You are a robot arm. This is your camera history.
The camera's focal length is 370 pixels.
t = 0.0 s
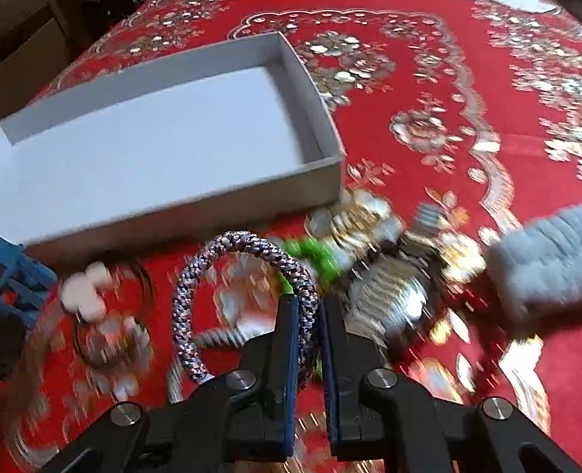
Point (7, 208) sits 267 millimeters from the camera.
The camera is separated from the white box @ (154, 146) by 285 millimeters.
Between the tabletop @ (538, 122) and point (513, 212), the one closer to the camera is point (513, 212).
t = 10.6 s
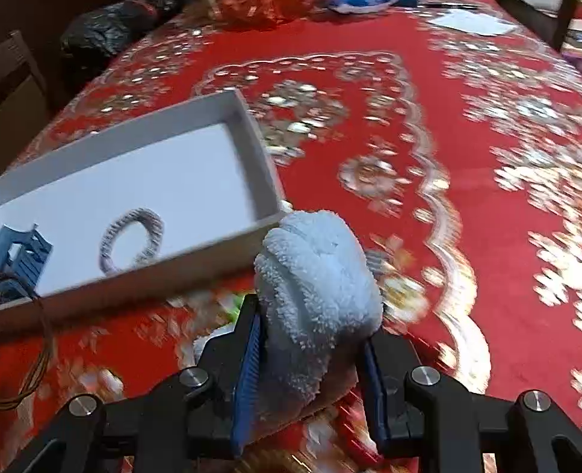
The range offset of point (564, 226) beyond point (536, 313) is 37 millimeters.
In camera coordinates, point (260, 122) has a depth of 370 millimeters.
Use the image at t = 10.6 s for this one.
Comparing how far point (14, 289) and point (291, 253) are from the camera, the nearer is point (291, 253).
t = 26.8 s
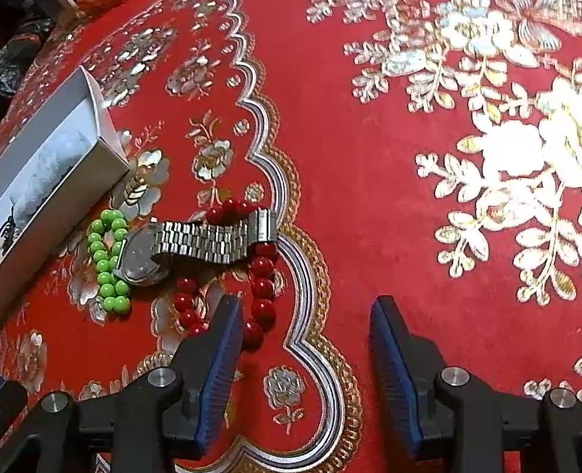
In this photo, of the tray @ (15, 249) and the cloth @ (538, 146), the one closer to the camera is the cloth.
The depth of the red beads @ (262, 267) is 155 millimeters.
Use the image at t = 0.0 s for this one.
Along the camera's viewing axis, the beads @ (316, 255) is 195 millimeters out.
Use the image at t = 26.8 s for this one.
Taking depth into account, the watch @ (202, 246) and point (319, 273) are 55 millimeters apart.
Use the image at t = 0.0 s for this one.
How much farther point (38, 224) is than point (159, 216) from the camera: 47 millimeters.
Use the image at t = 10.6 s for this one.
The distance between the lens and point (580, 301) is 177 millimeters.
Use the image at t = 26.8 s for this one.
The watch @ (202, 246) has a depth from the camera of 166 millimeters.
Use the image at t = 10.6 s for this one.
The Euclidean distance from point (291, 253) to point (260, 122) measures 294 millimeters.
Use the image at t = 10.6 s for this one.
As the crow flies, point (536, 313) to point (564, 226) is 85 millimeters.
